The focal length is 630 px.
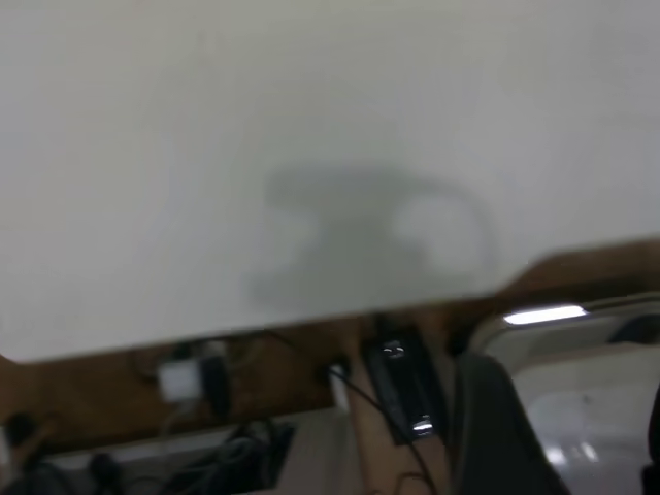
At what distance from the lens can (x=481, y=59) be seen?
0.465m

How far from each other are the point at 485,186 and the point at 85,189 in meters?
0.309

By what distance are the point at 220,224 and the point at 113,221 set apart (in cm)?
8.4

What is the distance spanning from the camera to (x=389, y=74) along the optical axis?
47.1 centimetres

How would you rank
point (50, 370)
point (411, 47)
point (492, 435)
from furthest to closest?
point (50, 370) → point (411, 47) → point (492, 435)

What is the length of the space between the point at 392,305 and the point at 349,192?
0.094m

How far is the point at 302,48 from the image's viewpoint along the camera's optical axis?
475 mm

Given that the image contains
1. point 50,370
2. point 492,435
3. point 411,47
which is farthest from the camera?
point 50,370

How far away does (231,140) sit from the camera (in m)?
0.486

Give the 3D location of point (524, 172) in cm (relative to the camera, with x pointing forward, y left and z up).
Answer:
(47.0, -13.9, 6.1)

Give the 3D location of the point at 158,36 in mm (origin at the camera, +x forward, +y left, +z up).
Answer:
(483, 135, 166)

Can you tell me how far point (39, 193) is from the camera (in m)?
0.503

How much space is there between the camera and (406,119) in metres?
0.473

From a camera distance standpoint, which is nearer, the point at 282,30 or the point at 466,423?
the point at 466,423

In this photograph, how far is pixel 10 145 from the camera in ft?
1.644

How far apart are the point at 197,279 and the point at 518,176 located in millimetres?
258

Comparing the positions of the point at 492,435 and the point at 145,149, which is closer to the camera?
the point at 492,435

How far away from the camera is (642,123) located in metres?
0.460

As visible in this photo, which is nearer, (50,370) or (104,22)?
(104,22)

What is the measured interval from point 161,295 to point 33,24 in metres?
0.230

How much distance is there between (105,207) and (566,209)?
353 millimetres

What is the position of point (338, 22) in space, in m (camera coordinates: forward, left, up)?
(0.471, -0.001, 0.173)

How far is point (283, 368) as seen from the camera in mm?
662
